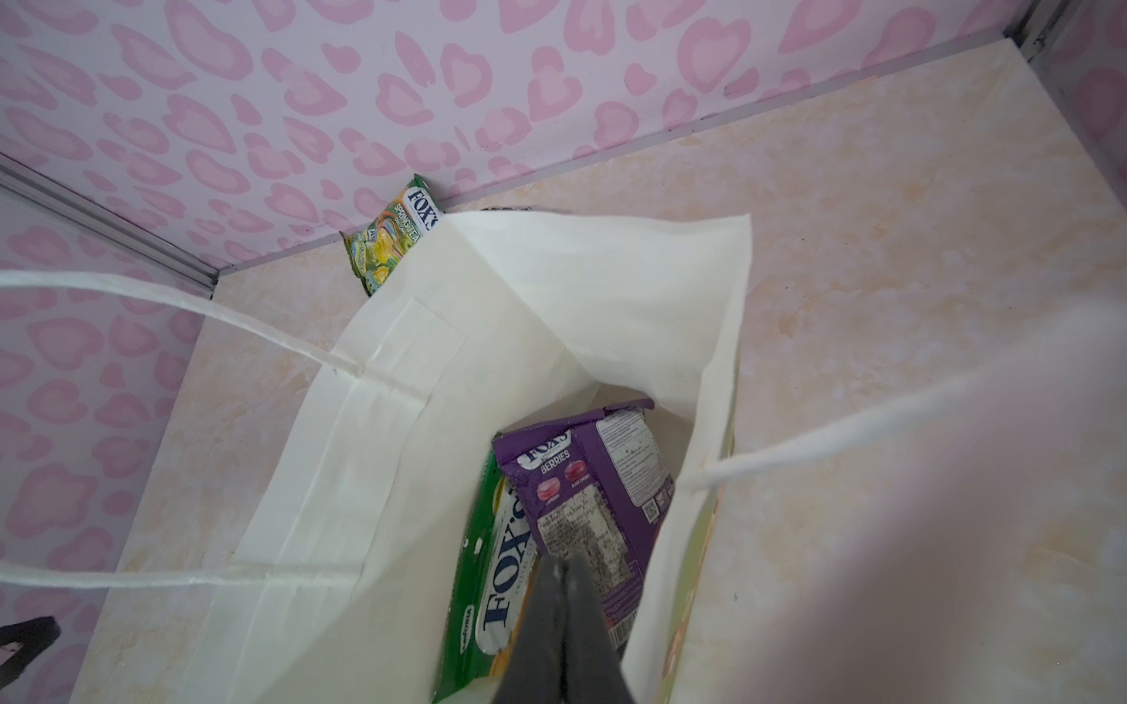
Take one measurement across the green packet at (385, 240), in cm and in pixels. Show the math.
True span ≈ 14.4 cm
Edge pixels: (352, 267), (435, 201)
Apparent span = √((435 - 352)² + (267 - 201)²) = 106 px
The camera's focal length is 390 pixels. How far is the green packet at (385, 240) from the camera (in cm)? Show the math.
Distance from the camera = focal length × true span / apparent span = 390 × 14.4 / 106 = 53.0 cm
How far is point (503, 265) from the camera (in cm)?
19.4
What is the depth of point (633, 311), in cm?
19.4
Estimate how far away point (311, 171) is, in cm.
55.3
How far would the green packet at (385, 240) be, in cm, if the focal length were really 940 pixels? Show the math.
Distance from the camera = focal length × true span / apparent span = 940 × 14.4 / 106 = 127.7 cm
